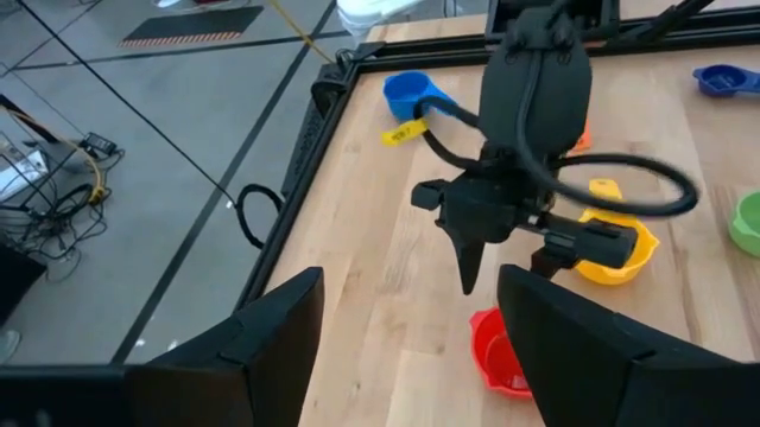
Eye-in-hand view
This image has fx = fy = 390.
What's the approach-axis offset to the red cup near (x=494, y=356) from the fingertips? About 209 millimetres along the axis.
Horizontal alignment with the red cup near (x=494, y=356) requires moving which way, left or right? Pretty sure it's right.
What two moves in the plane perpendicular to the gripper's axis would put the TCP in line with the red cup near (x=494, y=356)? Move 98 millimetres right and 200 millimetres down.
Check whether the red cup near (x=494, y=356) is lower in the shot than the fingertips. Yes.
